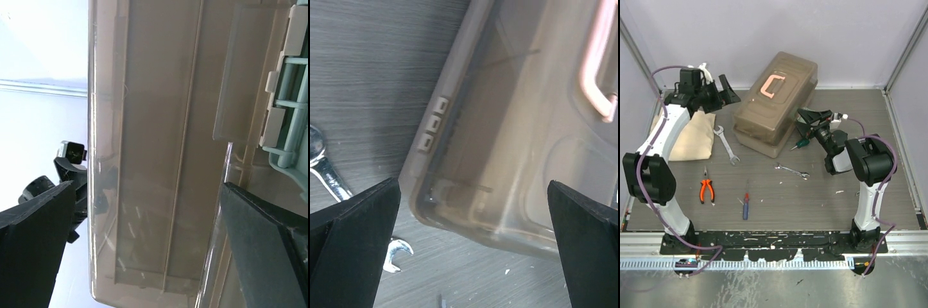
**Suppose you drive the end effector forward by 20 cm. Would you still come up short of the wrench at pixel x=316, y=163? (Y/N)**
N.

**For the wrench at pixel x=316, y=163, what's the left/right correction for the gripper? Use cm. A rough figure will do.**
18 left

